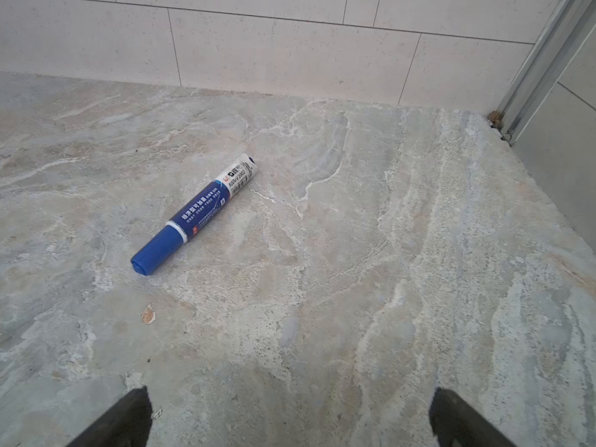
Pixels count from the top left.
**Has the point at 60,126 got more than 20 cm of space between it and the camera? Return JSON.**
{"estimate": true}

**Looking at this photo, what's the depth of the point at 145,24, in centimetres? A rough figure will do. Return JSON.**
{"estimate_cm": 37}

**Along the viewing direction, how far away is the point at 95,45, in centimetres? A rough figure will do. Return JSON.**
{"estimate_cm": 39}

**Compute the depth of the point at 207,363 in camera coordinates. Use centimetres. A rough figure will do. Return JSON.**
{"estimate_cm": 16}

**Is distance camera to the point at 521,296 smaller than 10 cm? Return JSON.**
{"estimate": false}

